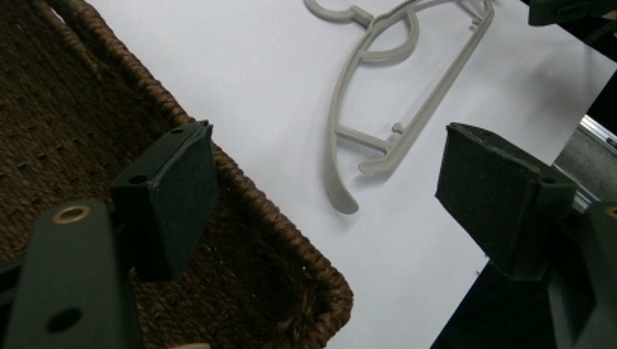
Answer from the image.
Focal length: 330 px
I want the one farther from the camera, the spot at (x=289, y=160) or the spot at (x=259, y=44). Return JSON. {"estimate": "spot at (x=259, y=44)"}
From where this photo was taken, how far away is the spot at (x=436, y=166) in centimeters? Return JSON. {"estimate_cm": 28.5}
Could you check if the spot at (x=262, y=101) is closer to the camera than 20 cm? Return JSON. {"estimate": false}
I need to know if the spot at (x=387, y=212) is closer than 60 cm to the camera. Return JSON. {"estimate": true}
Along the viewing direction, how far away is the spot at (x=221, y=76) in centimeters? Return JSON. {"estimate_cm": 28.0}
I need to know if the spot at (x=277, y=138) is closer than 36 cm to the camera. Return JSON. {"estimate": true}
